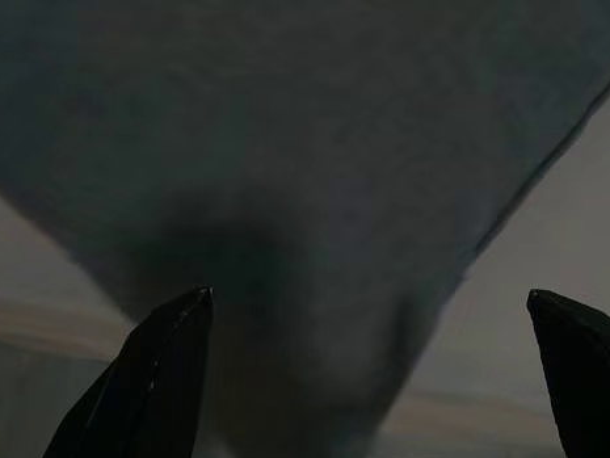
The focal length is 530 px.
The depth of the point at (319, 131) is 19 centimetres.
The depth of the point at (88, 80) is 20 centimetres.
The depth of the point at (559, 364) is 10 centimetres.
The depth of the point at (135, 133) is 20 centimetres.
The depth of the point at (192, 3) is 20 centimetres.
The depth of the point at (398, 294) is 19 centimetres.
